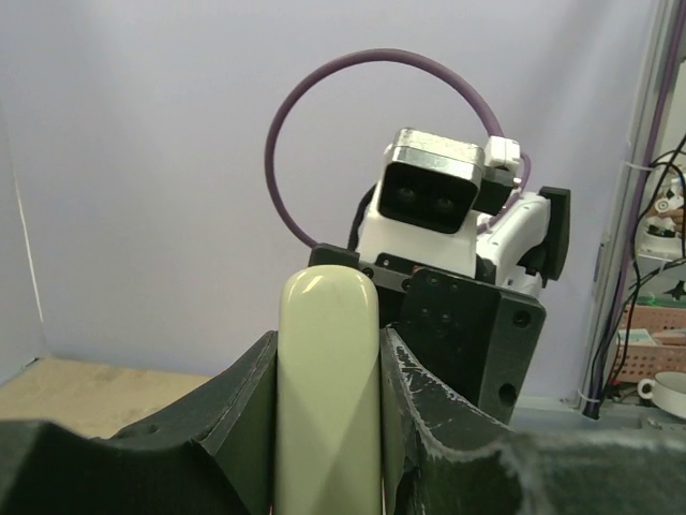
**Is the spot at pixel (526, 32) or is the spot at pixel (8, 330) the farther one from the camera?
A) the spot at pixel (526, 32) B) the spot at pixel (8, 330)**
B)

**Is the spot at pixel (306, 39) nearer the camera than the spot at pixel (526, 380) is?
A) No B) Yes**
B)

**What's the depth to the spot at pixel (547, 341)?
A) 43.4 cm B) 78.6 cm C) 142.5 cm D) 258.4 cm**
B)

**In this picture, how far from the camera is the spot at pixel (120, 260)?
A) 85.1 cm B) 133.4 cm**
A)

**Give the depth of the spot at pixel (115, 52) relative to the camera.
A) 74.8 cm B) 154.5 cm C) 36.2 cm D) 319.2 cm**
A)

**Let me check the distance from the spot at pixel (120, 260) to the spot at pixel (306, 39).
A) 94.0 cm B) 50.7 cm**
B)

